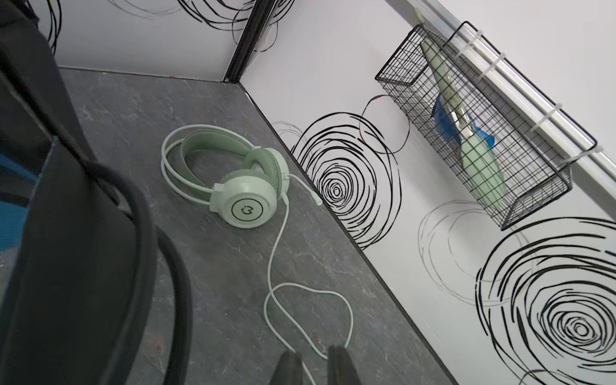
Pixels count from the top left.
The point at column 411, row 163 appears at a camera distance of 0.633m.
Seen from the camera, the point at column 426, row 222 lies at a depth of 0.628m.
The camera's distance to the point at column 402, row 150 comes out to 0.639m.
